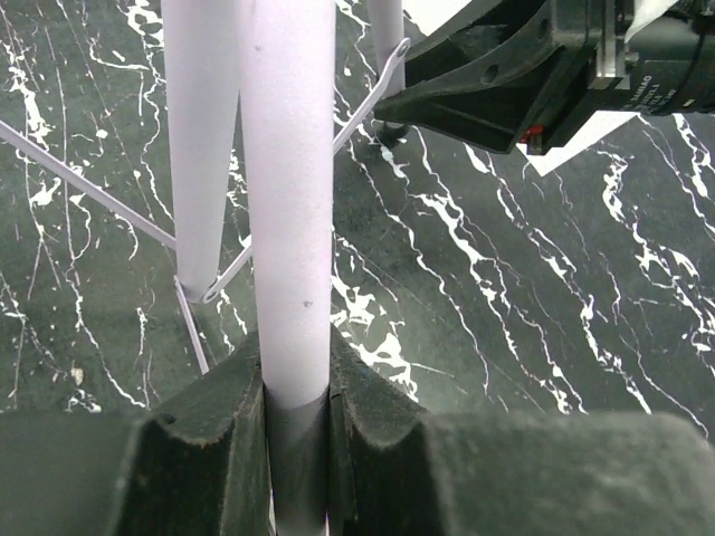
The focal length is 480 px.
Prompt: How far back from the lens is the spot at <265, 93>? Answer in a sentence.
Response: The depth is 6.6 cm.

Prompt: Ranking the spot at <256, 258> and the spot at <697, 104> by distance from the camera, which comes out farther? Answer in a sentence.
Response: The farther one is the spot at <697, 104>.

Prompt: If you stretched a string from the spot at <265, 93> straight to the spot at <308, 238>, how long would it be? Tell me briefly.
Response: Around 2.2 cm, point to point.

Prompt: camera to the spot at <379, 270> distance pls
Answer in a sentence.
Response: That's 32.7 cm.

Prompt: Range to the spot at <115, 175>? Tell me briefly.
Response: 28.7 cm from the camera.

